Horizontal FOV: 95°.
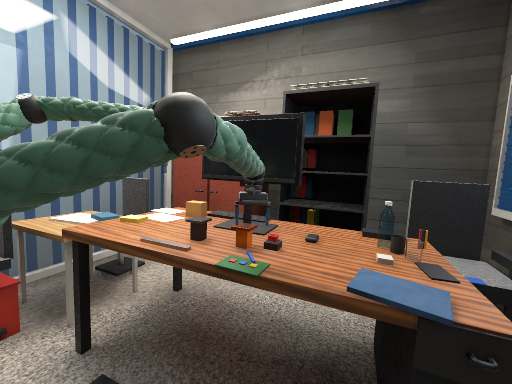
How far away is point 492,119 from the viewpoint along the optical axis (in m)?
2.22

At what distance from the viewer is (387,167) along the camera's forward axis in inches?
102.09

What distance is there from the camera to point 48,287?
80.72 inches

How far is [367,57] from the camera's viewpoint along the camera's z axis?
2.59 m

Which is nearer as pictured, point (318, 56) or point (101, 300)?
point (101, 300)

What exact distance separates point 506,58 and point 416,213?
1778 millimetres

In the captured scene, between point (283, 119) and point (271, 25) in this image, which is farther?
point (271, 25)

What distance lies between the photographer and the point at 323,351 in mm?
1461

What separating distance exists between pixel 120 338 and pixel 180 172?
166.9 centimetres

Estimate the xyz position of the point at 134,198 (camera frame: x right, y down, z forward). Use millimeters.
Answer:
(-1296, 69, 2497)

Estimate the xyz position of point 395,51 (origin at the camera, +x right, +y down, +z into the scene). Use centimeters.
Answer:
(148.2, -149.3, 248.8)

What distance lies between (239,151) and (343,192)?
2.14 metres

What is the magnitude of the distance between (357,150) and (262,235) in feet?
5.25

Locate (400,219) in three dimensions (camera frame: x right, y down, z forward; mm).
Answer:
(1592, 303, 2579)

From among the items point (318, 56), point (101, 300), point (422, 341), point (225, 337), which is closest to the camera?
point (422, 341)

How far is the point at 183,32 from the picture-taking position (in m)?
3.31

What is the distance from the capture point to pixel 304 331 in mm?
1636

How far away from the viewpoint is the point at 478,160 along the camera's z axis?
2.28m

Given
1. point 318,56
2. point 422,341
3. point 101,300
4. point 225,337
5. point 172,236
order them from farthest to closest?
point 318,56 → point 101,300 → point 225,337 → point 172,236 → point 422,341

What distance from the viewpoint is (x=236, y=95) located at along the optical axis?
325.6 centimetres

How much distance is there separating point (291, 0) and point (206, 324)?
10.787 feet

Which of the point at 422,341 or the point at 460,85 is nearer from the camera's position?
the point at 422,341

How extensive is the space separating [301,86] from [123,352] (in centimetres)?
241.3
